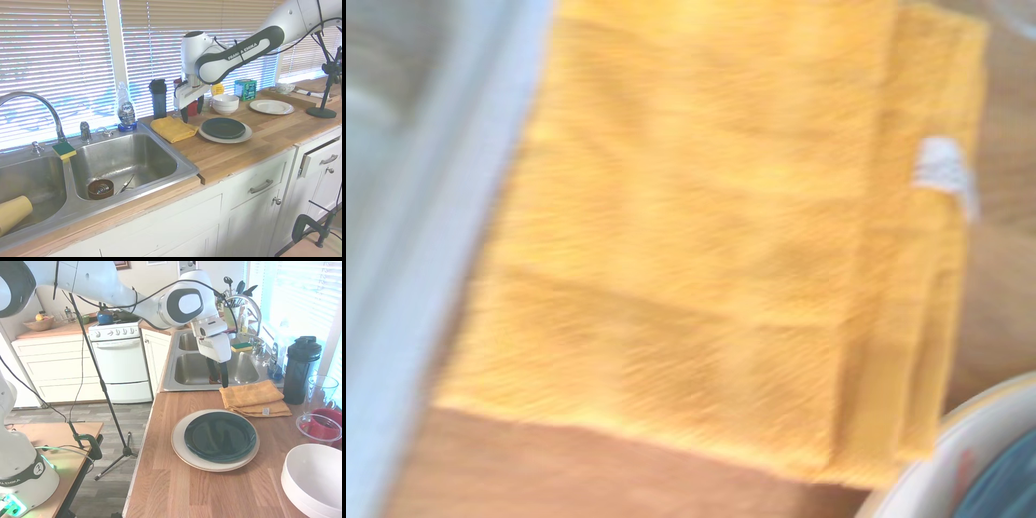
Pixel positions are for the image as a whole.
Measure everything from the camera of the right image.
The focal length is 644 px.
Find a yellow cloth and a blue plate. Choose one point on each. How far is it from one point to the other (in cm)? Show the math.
Yellow cloth: at (713, 238), depth: about 25.6 cm
Blue plate: at (1007, 489), depth: about 24.4 cm
Difference across the image: about 14.5 cm
Depth difference = 25.6 - 24.4 = 1.2 cm
Straight-line distance = sqrt(difference across the image^2 + depth difference^2) = sqrt(14.5^2 + 1.2^2) = 14.5 cm
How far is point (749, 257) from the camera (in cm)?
25.7
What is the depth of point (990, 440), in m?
0.249
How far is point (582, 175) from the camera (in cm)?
25.0
